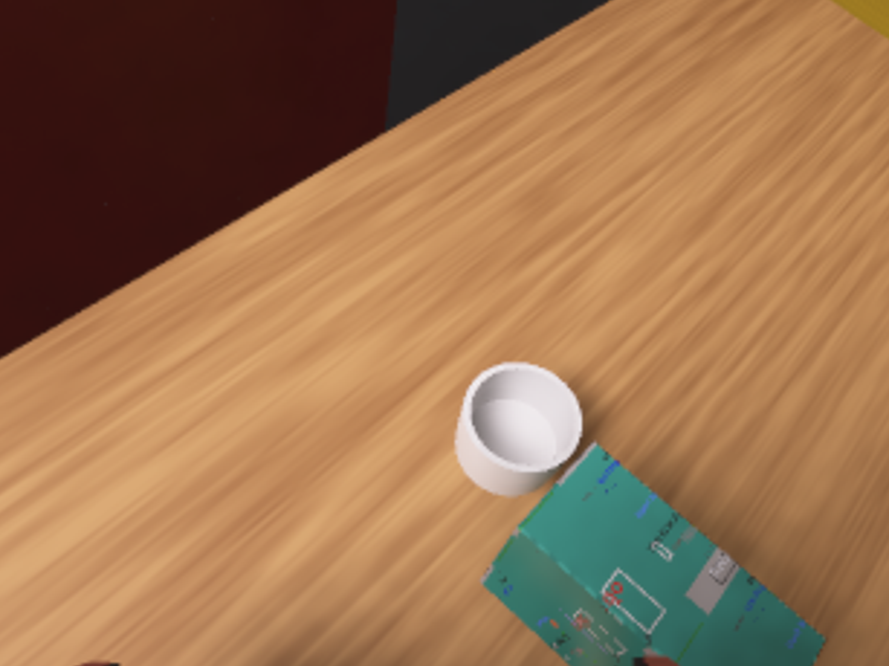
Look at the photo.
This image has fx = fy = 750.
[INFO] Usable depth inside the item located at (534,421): 0.022 m
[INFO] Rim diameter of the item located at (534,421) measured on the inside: 0.038 m
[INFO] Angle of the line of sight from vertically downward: 34°
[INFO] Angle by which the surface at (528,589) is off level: 90°
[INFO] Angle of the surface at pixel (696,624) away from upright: 90°
